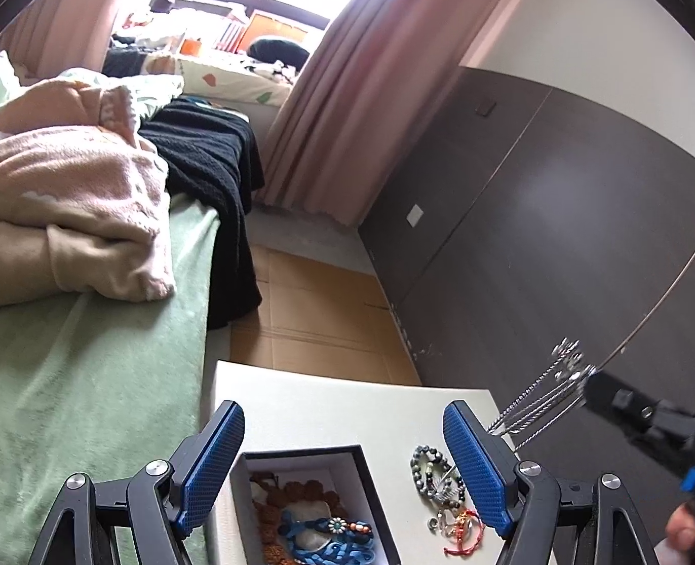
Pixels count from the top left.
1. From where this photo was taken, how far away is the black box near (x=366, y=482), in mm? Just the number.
212
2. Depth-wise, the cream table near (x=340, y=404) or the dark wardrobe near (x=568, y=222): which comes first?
cream table
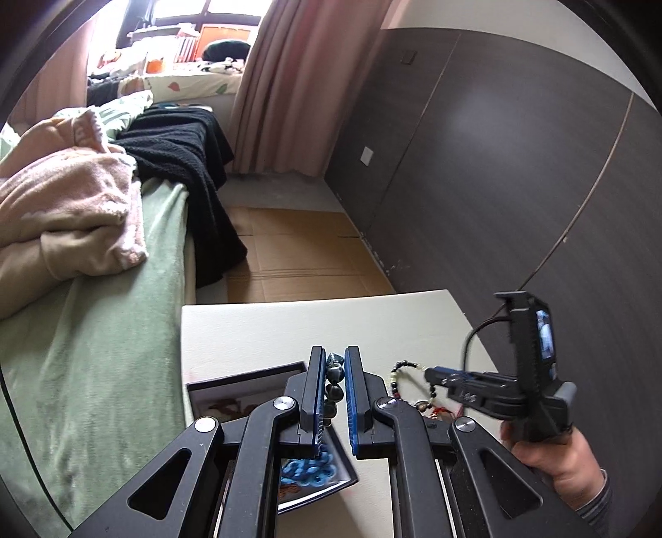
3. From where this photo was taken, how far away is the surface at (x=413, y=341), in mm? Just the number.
341
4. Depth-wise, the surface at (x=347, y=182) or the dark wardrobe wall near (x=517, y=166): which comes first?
dark wardrobe wall near (x=517, y=166)
